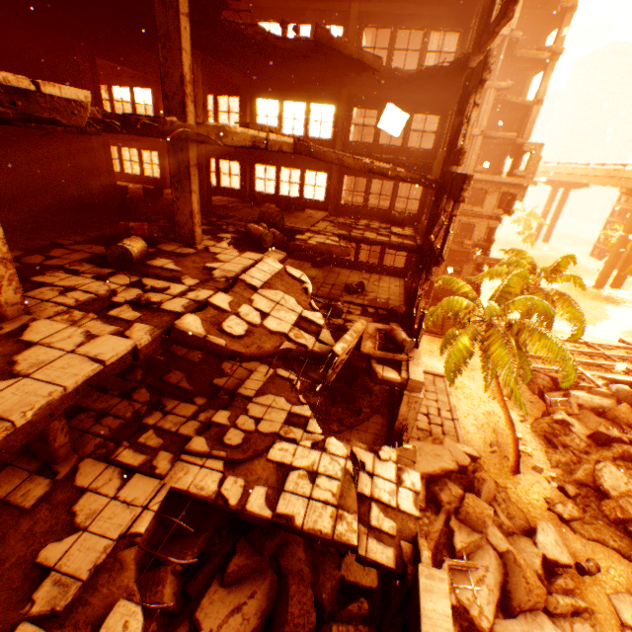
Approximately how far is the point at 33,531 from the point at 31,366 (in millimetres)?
3255

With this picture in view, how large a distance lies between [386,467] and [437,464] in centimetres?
1010

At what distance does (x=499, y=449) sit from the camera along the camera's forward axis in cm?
1994

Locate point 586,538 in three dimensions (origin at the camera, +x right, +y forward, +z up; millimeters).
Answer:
(13074, 15297, -10780)

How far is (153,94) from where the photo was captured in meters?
16.6

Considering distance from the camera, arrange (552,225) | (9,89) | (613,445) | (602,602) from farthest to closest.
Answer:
(552,225) > (613,445) > (602,602) > (9,89)

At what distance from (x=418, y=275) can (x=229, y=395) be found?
8.64m

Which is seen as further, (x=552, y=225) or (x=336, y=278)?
(x=552, y=225)

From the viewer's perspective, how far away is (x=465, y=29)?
13.2 meters

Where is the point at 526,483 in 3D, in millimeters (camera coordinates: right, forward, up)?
(11832, 17734, -9394)

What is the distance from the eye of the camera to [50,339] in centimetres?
443

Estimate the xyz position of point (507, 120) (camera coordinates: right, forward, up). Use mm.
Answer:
(19615, 32438, 20020)

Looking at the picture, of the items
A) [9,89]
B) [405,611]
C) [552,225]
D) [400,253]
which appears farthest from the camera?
[552,225]

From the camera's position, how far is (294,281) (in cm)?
842

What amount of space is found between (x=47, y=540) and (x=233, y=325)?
4.42m

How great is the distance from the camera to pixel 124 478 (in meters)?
6.00

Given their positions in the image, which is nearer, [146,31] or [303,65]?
[146,31]

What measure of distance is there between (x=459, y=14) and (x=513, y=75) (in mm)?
25035

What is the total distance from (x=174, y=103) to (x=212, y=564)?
10.3 m

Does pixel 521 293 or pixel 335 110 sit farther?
pixel 521 293

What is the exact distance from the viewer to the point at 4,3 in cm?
908

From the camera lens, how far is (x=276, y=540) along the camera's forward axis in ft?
21.8

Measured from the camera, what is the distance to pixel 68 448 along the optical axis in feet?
20.4
